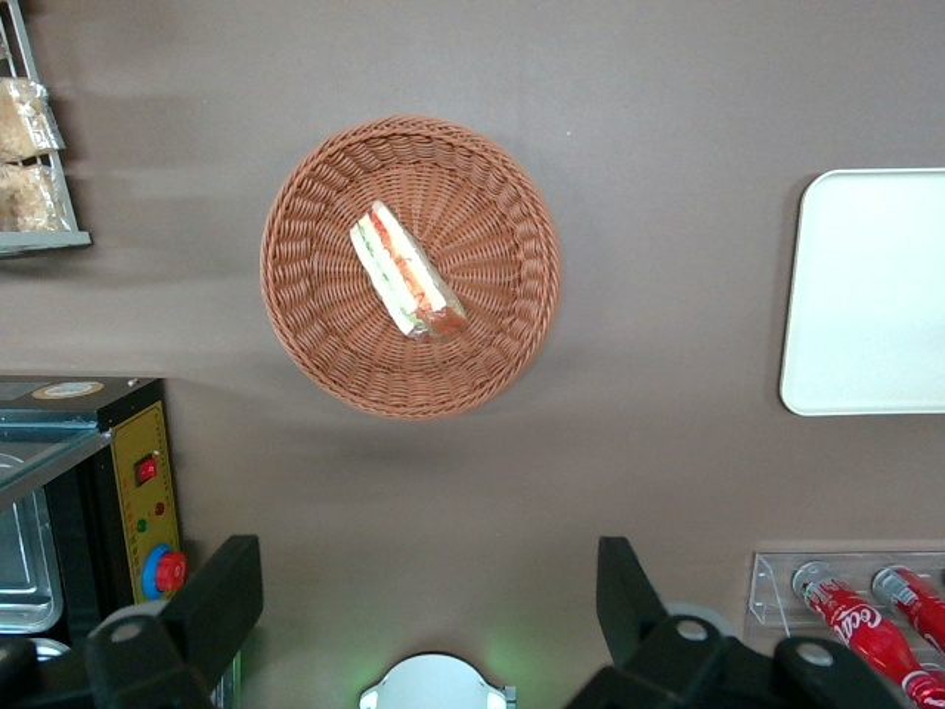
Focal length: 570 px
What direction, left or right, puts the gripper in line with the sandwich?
left
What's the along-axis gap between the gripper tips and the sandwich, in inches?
around 14.4 in
